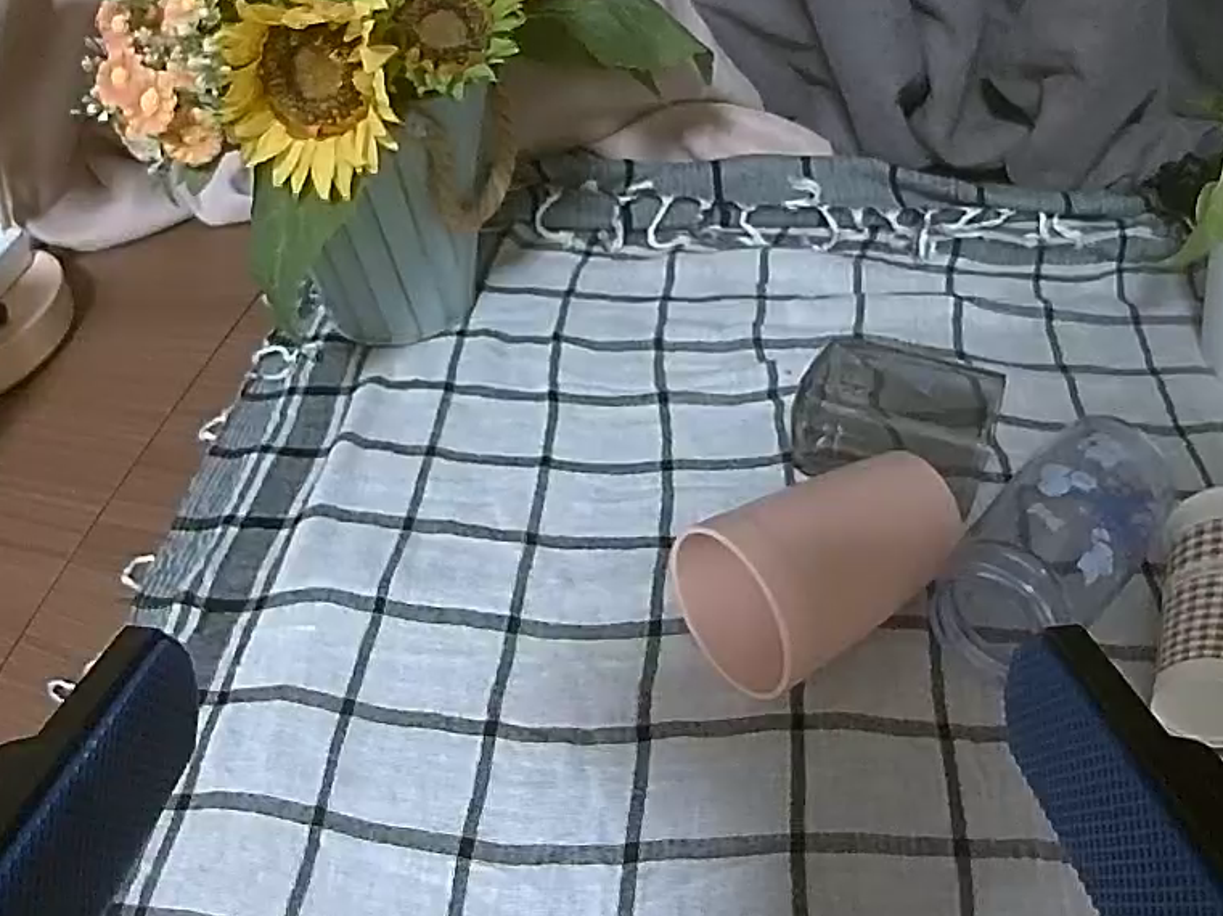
Q1. Which way would a fan aimed from the pink cup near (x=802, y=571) at the sunflower vase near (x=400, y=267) push the air, right or left as seen by the camera?
A1. left

Q2. To guide a person at the camera from the sunflower vase to the pink cup, do I say go right or left?
A2. right

Q3. Scanning the photo from top to bottom, which of the sunflower vase or the pink cup would you reach last?
A3. the pink cup

